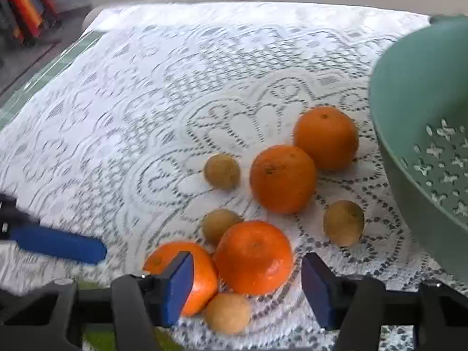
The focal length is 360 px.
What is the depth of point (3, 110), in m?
0.513
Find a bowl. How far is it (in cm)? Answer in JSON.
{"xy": [454, 93], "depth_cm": 23.2}
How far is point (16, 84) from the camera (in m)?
1.896
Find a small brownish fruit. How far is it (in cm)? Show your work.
Location: (228, 312)
Edges: (206, 308), (250, 319)
Size in pixels = sqrt((250 - 206)^2 + (319 - 308)^2) = 45 px
Actual size ≈ 2.5 cm
Distance from the camera = focal length * actual size / size in pixels = 360 * 2.5 / 45 = 20.0 cm
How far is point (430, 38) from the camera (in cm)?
20.6
